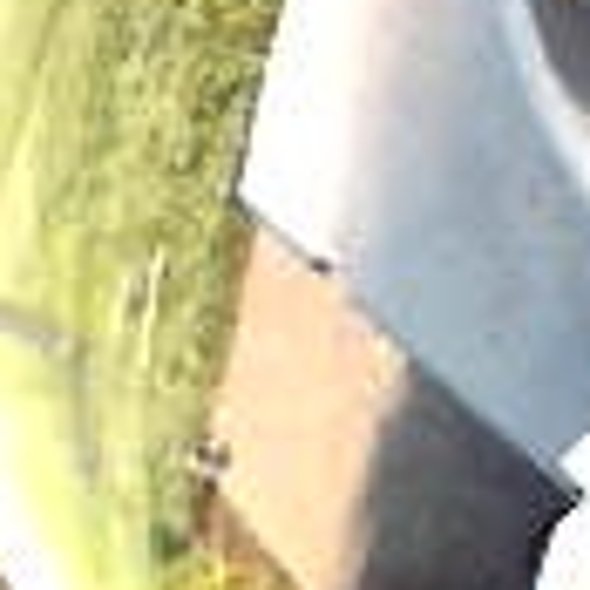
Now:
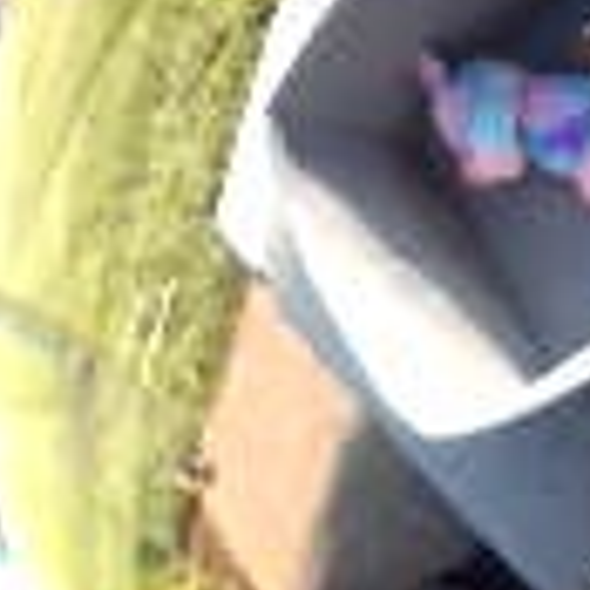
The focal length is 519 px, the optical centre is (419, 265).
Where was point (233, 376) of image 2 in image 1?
[240, 349]
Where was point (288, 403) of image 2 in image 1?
[306, 372]
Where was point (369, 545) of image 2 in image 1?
[419, 527]
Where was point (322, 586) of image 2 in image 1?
[366, 567]
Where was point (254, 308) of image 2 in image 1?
[257, 272]
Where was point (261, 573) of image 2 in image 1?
[294, 556]
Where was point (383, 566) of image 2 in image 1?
[438, 543]
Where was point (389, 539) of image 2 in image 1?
[443, 519]
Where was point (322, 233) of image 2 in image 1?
out of view
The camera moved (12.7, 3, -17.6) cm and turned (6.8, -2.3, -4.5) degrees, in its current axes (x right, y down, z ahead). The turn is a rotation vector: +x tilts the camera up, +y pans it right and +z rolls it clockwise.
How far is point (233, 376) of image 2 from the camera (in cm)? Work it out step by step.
Same point in image 1: (240, 349)
Lens distortion: too large to triangulate
Depth ≈ 173.5 cm
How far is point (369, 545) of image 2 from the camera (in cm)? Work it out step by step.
Same point in image 1: (419, 527)
Lens distortion: too large to triangulate
Depth ≈ 132.0 cm
